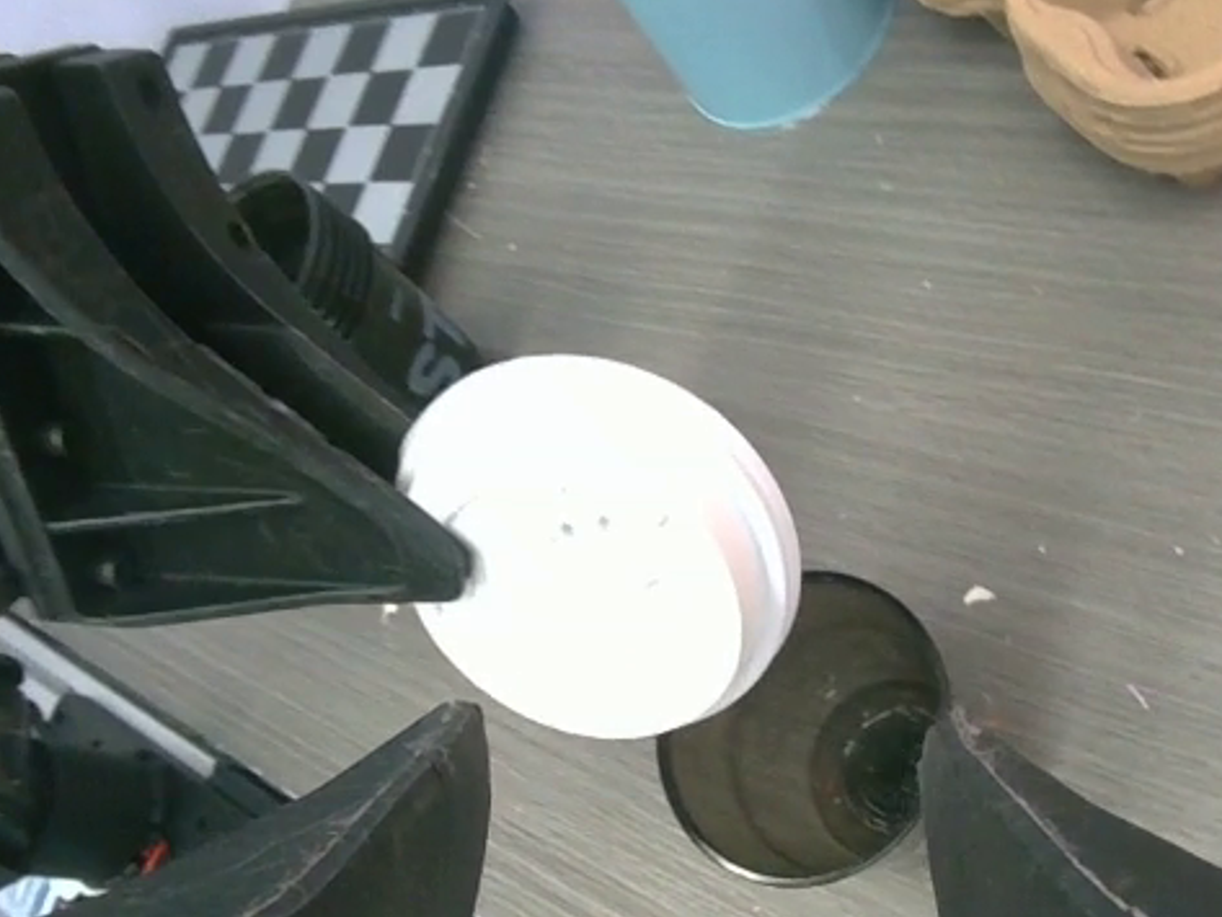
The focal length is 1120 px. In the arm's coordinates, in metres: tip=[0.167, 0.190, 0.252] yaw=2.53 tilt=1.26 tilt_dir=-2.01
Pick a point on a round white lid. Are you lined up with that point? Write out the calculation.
Round white lid: at (590, 476)
Spot straight below the gripper: (1068, 896)
Offset right in the image ≈ -0.045 m
Offset up in the image ≈ 0.066 m
Image right, in the arm's axes = (cos(yaw), sin(yaw)) = (cos(2.53), sin(2.53)) = (-0.819, 0.574)
Image up, in the arm's axes = (-sin(yaw), cos(yaw)) = (-0.574, -0.819)
Move = offset right × image right + offset up × image up = -0.045 × (-0.819, 0.574) + 0.066 × (-0.574, -0.819) = (-0.001, -0.080) m
New position = tip + move = (0.167, 0.190) + (-0.001, -0.080) = (0.166, 0.110) m
Length of the move = √((-0.001)² + (-0.080)²) = 0.080 m
Lined up (within 0.02 m)? 0.080 ≥ 0.02, so no
